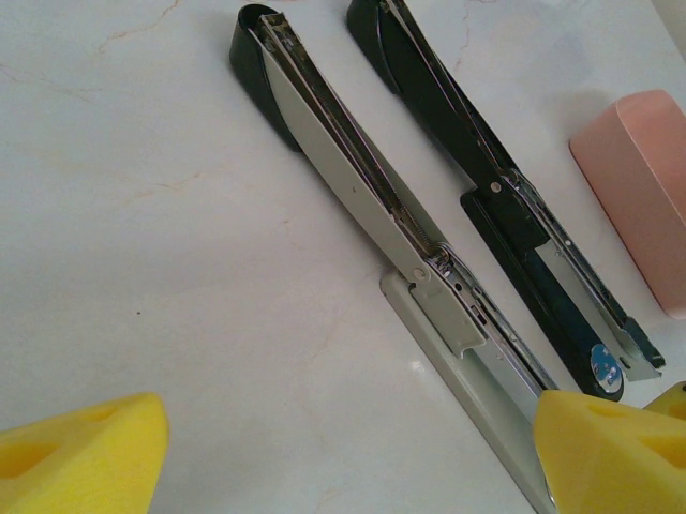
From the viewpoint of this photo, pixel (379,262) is 206 mm away.
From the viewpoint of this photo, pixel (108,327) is 141 mm away.
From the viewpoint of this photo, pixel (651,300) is 321 mm away.
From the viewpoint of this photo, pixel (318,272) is 187 mm away.
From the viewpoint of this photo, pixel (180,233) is 164 mm away.
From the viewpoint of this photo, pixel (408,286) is 197 mm away.
